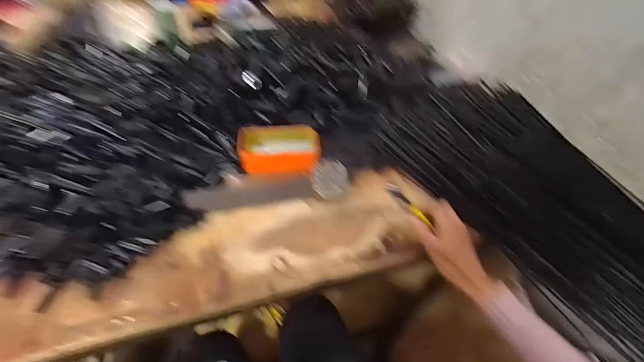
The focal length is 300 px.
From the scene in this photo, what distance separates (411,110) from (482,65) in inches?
9.30

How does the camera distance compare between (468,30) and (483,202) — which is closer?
(483,202)

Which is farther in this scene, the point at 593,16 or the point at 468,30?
the point at 468,30

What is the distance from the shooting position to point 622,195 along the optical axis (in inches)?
18.73

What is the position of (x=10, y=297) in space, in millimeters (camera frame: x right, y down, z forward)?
(-407, 152, 399)

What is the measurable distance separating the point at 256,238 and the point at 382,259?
20.6 cm

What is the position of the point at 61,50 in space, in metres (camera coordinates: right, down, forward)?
(-0.648, -0.326, 0.756)

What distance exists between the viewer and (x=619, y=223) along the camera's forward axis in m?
0.461

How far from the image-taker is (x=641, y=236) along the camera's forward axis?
448 mm

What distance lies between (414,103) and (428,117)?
0.053m

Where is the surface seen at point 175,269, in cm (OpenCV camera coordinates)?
(-21.3, 12.9, 43.8)

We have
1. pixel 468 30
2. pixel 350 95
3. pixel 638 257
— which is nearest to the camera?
pixel 638 257

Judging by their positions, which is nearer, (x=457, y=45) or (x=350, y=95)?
(x=350, y=95)

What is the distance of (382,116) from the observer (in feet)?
2.109

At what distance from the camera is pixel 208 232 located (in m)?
0.481

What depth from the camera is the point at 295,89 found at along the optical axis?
2.160 feet

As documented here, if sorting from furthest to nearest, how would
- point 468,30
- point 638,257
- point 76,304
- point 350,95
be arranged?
1. point 468,30
2. point 350,95
3. point 638,257
4. point 76,304

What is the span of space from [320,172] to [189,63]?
0.386 meters

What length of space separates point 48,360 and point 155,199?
0.221 metres

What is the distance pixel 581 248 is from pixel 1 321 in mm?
835

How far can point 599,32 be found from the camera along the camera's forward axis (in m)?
0.466

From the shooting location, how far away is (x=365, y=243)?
0.484m

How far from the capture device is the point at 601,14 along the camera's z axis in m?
0.462
